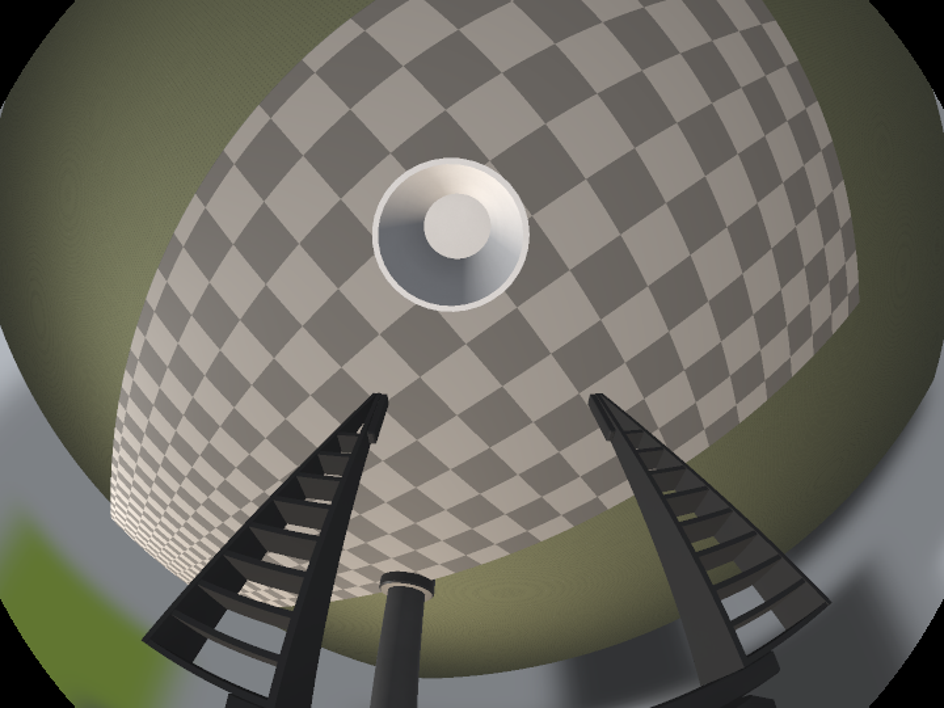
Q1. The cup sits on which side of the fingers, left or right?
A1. left

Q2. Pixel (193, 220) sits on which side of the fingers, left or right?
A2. left

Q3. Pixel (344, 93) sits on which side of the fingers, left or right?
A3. left

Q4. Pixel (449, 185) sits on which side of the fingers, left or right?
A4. left

